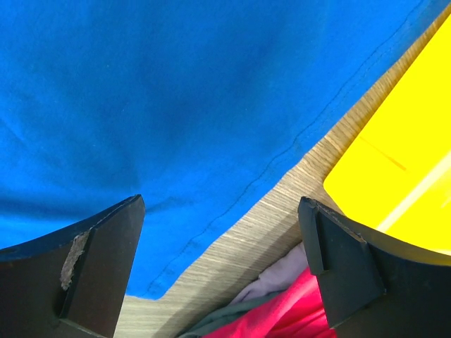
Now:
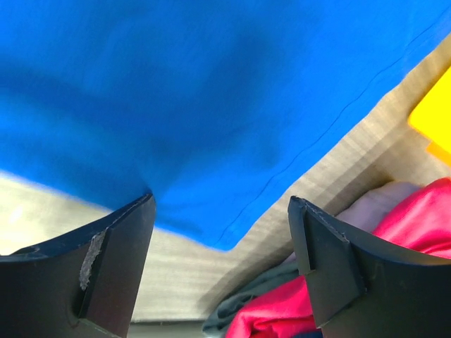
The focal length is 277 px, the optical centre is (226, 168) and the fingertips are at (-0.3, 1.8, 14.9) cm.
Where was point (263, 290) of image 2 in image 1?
[207, 331]
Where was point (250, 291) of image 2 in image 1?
[196, 331]
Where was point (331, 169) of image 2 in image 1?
[257, 227]
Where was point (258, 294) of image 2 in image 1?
[202, 334]
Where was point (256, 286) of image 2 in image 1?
[203, 326]
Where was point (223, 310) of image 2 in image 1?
out of view
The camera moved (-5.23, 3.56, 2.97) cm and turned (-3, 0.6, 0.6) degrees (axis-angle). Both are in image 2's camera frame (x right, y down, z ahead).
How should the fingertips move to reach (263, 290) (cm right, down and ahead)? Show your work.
In image 1: (207, 331)
Lens distortion: small
Without the rotation = (207, 331) rotated by (3, -0.6, -0.6) degrees = (206, 312)
Parallax in x = 206 − 263 = -57 px
Pixels from centre = 206 − 226 = -20 px
Depth = (focal length × move right − pixels from centre × move ahead) / parallax = (277 × (-5.23) − (-20) × 2.97) / (-57) = (-1448.71 − (-59.4)) / (-57) = -1389.31 / (-57) = 24.4 cm
Right of the camera = (x − centre x) × depth / focal length = (263 − 226) × 24.4 / 277 = 3.3 cm
Down from the camera = (y − centre y) × depth / focal length = (290 − 168) × 24.4 / 277 = 10.7 cm
Offset = (right, down, depth) − fingertips = (3.3, 10.7, 24.4) − (-0.3, 1.8, 14.9) = (3.6, 8.9, 9.5) cm
Would closing now pinch that exact spot? no
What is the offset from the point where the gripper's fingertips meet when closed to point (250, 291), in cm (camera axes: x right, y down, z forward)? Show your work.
In image 1: (196, 331)
Lens distortion: small
Without the rotation = (196, 331) rotated by (3, -0.6, -0.6) degrees = (196, 313)
Parallax in x = 196 − 250 = -54 px
Pixels from centre = 196 − 226 = -30 px
Depth = (focal length × move right − pixels from centre × move ahead) / parallax = (277 × (-5.23) − (-30) × 2.97) / (-54) = (-1448.71 − (-89.1)) / (-54) = -1359.61 / (-54) = 25.2 cm
Right of the camera = (x − centre x) × depth / focal length = (250 − 226) × 25.2 / 277 = 2.2 cm
Down from the camera = (y − centre y) × depth / focal length = (291 − 168) × 25.2 / 277 = 11.2 cm
Offset = (right, down, depth) − fingertips = (2.2, 11.2, 25.2) − (-0.3, 1.8, 14.9) = (2.5, 9.4, 10.3) cm
Would closing now pinch that exact spot? no
